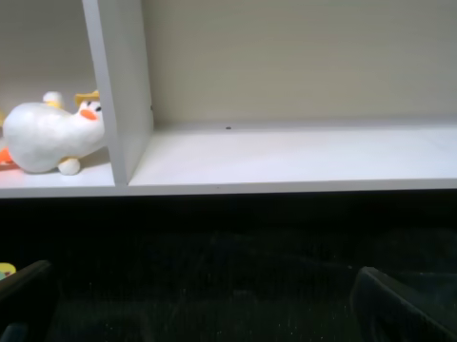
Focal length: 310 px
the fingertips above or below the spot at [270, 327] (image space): above
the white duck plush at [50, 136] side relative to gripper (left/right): left
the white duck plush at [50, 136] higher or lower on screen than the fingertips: higher
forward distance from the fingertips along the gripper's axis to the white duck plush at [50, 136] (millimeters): 234
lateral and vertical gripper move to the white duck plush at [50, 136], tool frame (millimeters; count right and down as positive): (-169, 48)
